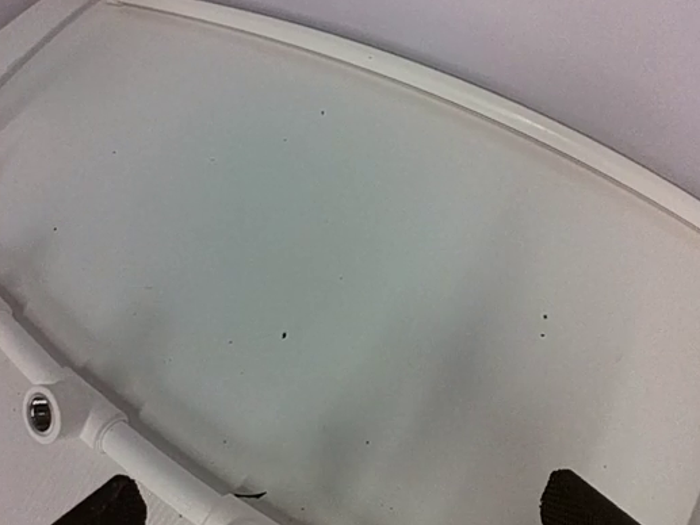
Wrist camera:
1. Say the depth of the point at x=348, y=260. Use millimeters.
Approximately 353 mm.
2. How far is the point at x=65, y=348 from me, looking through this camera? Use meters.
The point at x=65, y=348 sits about 0.313 m away.
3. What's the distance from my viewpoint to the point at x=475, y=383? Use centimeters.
It's 30.6 cm away.
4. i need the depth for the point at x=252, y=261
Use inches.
Its depth is about 13.8 in.
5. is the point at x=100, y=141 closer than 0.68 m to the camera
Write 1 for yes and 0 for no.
1
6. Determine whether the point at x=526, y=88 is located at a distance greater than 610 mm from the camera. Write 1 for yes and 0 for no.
0
